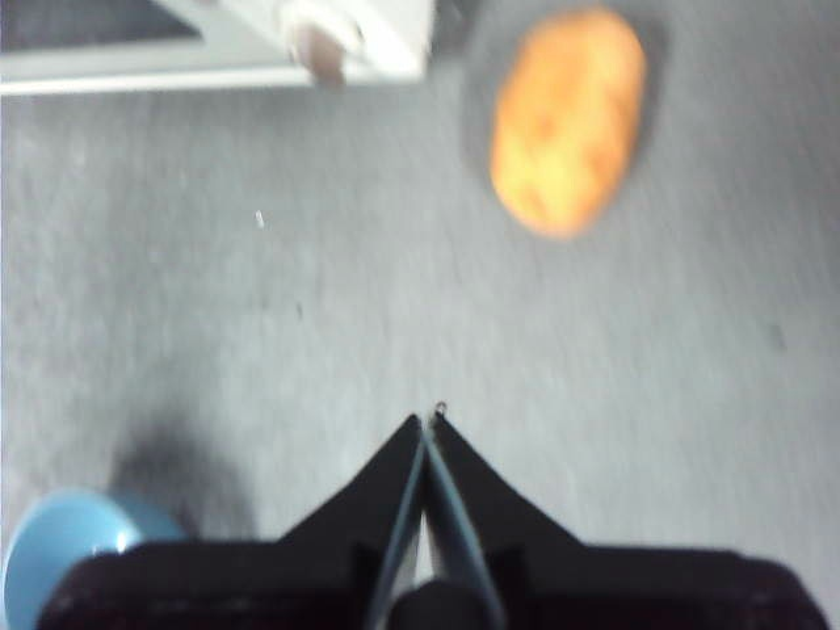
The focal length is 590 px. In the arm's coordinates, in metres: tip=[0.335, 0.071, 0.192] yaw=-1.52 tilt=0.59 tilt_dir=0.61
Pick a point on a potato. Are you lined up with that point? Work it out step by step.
Potato: pixel (567, 121)
Where the gripper would land: (547, 405)
Gap right in the picture ≈ 0.018 m
Gap up in the picture ≈ 0.125 m
Picture right, in the arm's axes = (cos(yaw), sin(yaw)) = (cos(-1.52), sin(-1.52)) = (0.051, -0.999)
Picture up, in the arm's axes = (-sin(yaw), cos(yaw)) = (0.999, 0.051)
Move = gap right · picture right + gap up · picture up = 0.018 · (0.051, -0.999) + 0.125 · (0.999, 0.051) = (0.126, -0.012) m
New position = tip + move = (0.335, 0.071) + (0.126, -0.012) = (0.461, 0.059) m
Distance to move = √(0.126² + (-0.012)²) = 0.127 m
Lined up (within 0.02 m)? 0.127 ≥ 0.02, so no
